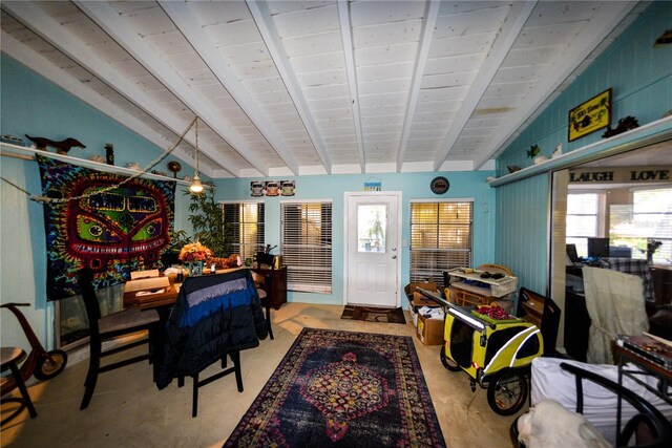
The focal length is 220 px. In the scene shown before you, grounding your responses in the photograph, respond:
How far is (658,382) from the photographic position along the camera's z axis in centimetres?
123

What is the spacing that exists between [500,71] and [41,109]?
4.48m

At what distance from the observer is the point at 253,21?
162 centimetres

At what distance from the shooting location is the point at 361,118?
265 centimetres

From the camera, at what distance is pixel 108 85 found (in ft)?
7.10

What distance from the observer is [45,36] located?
5.37 ft

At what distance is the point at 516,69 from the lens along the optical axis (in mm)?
1919

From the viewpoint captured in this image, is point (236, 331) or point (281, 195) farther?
point (281, 195)

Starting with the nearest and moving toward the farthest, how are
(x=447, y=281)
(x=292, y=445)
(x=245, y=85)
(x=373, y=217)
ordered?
1. (x=292, y=445)
2. (x=245, y=85)
3. (x=447, y=281)
4. (x=373, y=217)

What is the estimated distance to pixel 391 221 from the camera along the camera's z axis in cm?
401

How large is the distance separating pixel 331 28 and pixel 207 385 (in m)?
3.28

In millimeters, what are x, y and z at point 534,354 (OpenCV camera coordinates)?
(1647, 1077, 1822)

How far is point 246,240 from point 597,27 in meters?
5.05

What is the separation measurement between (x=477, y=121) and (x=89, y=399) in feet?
15.5

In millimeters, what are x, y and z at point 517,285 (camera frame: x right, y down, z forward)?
(2405, 823, 2924)

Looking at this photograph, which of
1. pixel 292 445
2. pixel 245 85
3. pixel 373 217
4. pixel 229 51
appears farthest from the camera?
pixel 373 217

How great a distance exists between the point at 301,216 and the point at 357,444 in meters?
3.34

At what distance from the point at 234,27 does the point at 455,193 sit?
3692mm

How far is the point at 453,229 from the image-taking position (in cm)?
388

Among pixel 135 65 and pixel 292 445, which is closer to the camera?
pixel 292 445

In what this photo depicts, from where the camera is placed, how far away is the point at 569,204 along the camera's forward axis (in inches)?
88.1

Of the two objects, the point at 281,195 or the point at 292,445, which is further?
the point at 281,195

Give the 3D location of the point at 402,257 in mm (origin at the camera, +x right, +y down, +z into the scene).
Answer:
(1209, 609, 3992)
